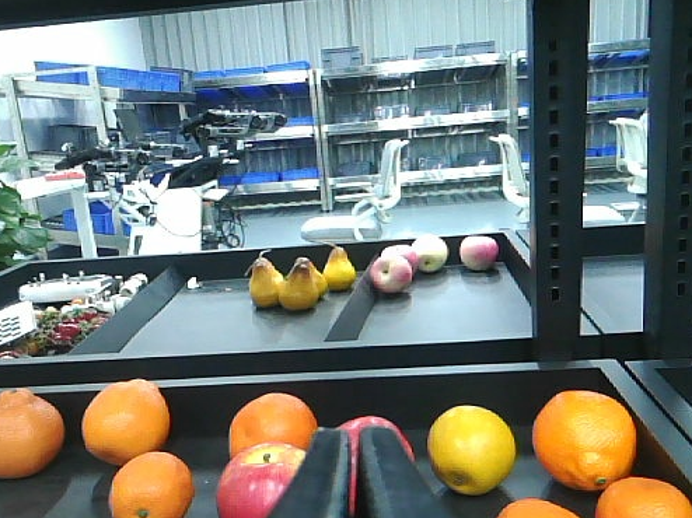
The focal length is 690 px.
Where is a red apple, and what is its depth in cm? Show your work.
Pixel: (390, 269)
Opposite edges: (382, 255), (400, 291)
Apparent span = √((400 - 382)² + (291 - 255)²) = 40 px
Real span ≈ 8.3 cm
Depth = focal length · real span / apparent span = 690 · 8.3 / 40 = 143.2 cm
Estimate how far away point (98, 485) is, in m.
0.750
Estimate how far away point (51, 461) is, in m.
0.809
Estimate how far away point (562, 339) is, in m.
0.810
